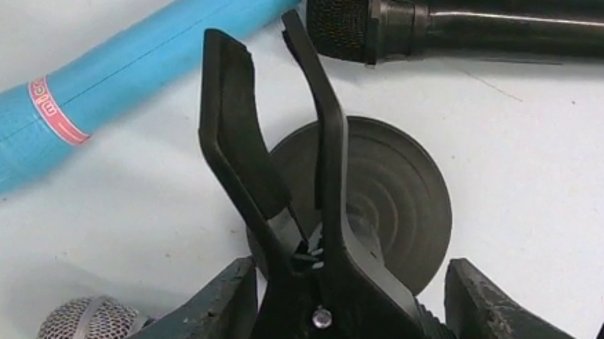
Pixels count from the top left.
* **the black mic located at [388, 15] sideways distance from gripper:** right: 14mm
* **the black mic located at [388, 15] z-depth:** 276mm
* **gripper lateral delta to the black round-based stand located at [399, 197]:** right: 21mm
* **the black round-based stand located at [399, 197] forward offset from the gripper tips along the gripper's axis:** 117mm
